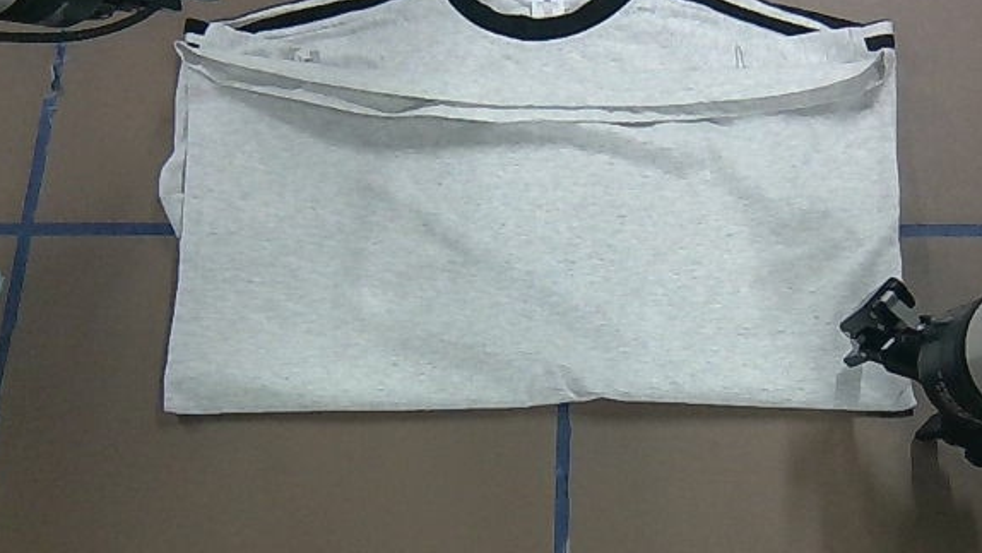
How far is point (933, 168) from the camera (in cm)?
92.7
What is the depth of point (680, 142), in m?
0.906
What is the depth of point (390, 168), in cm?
90.9
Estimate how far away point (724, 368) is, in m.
0.843
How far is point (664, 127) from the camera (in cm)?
91.2
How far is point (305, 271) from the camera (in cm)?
87.4
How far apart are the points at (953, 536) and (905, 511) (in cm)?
3.7
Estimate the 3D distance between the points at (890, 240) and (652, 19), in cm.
27.0
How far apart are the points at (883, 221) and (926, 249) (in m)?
0.047
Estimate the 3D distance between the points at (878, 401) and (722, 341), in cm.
11.8
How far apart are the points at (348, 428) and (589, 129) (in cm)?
29.2
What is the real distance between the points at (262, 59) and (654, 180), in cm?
31.1
